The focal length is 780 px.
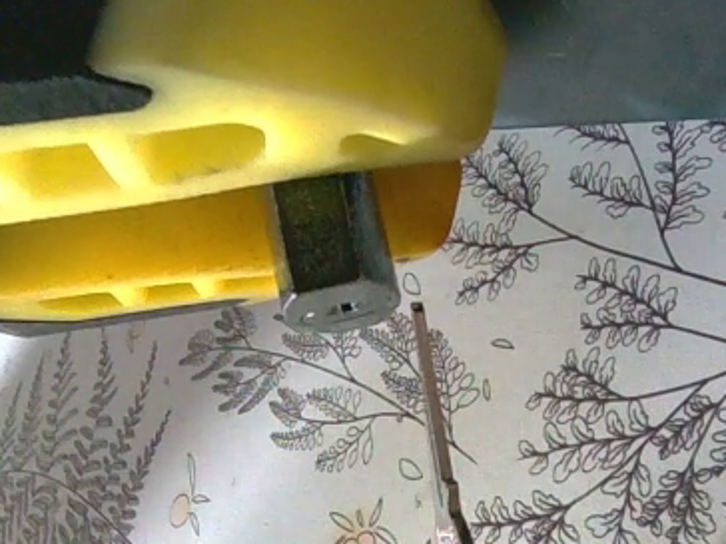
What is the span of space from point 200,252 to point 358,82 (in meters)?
0.037

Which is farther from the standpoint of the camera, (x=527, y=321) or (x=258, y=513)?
(x=258, y=513)

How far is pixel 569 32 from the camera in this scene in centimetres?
9.1

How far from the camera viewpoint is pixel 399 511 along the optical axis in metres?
0.132

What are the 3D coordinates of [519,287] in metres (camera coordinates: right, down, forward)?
(0.027, 0.003, 0.130)

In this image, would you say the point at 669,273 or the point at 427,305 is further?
the point at 427,305

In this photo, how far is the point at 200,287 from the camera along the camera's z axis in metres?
0.099

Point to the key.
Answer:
(439, 433)

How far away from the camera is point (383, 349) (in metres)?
0.152

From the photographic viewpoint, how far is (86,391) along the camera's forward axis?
25.4 cm

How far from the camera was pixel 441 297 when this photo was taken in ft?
0.474

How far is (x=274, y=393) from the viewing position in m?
0.175

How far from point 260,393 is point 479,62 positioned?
120 millimetres

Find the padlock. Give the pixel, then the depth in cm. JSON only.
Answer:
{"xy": [330, 258], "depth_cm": 7.4}

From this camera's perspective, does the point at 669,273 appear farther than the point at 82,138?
Yes

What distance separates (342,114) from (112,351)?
0.205 meters

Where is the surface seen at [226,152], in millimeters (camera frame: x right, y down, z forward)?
(-11, -10, 68)

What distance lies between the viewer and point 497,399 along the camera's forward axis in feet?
0.409

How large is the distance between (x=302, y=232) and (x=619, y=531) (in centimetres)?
6.0
